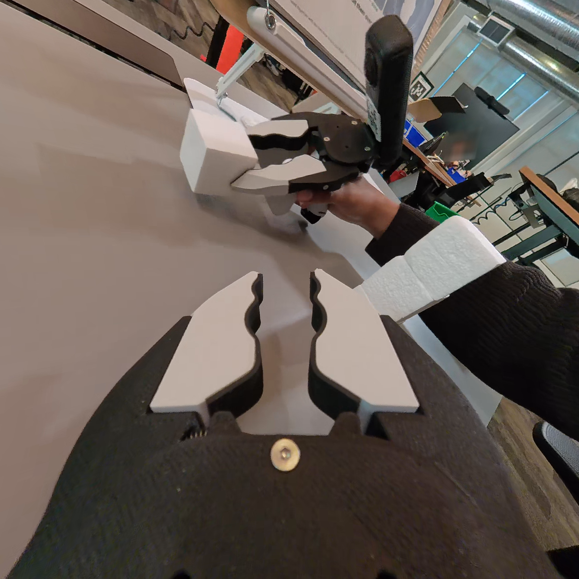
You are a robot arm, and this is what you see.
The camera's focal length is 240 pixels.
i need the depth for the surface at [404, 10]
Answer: Roughly 31.6 centimetres from the viewpoint.
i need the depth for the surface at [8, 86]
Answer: I'd say 19.7 centimetres.
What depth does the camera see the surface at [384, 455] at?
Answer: Roughly 5.0 centimetres.
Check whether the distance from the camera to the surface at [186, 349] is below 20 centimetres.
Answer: yes
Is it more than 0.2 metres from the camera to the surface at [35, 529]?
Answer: no
